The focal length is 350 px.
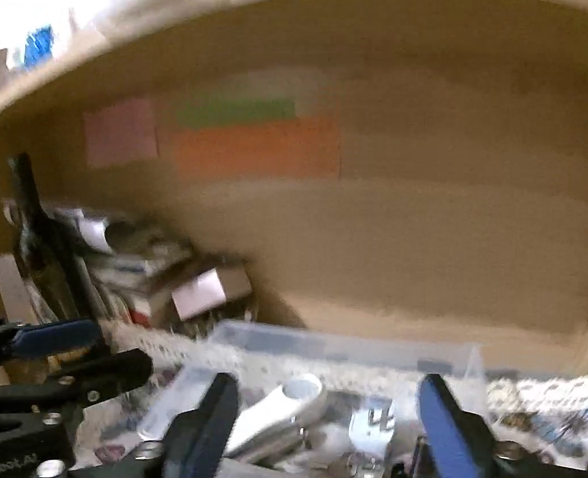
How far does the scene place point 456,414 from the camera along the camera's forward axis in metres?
0.08

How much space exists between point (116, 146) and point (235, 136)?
19.3cm

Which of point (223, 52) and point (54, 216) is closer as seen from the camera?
point (223, 52)

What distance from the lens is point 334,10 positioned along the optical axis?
0.532ft

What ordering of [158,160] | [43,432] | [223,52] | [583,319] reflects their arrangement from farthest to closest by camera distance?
[158,160], [583,319], [223,52], [43,432]

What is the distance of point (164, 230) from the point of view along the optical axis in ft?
1.52

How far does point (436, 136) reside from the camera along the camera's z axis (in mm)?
318

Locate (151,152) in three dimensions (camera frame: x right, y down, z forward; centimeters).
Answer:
(-18.8, -11.8, 43.2)

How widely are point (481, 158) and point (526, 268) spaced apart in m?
0.13

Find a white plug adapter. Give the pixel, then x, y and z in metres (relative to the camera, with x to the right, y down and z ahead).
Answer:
(372, 422), at (0.064, 0.150, 0.257)

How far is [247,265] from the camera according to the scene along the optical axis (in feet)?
1.45

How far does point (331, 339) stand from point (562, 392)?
253 millimetres

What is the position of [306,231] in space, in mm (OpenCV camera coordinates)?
(14, -9, 399)

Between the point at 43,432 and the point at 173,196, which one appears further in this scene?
the point at 173,196

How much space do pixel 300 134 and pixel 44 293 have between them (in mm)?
325

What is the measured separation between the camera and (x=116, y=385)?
0.424 ft

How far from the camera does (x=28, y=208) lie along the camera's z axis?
309mm

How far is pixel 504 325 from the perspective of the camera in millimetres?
349
